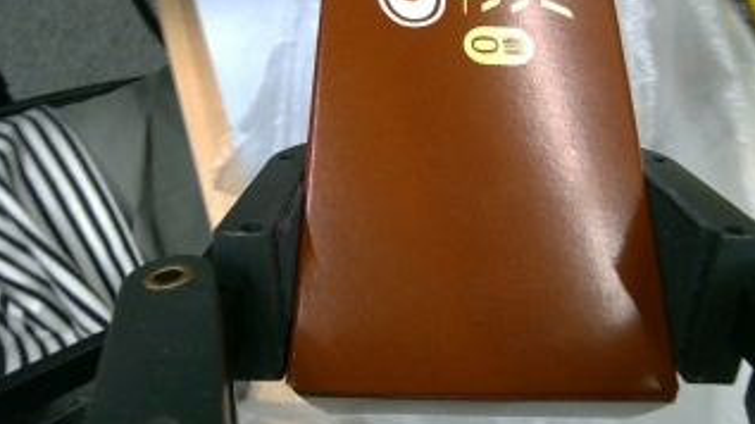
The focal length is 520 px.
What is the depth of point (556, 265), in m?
0.082
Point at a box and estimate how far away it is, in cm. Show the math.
Position in the image: (470, 115)
Edge pixels: (310, 139), (637, 139)
Apparent span = 637 - 310 = 327 px
True span ≈ 5.7 cm
Distance = focal length · true span / apparent span = 520 · 5.7 / 327 = 9.1 cm
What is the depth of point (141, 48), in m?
1.237
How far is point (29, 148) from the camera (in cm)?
34.1
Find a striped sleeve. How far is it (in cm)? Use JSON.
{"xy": [10, 222], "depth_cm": 31.4}
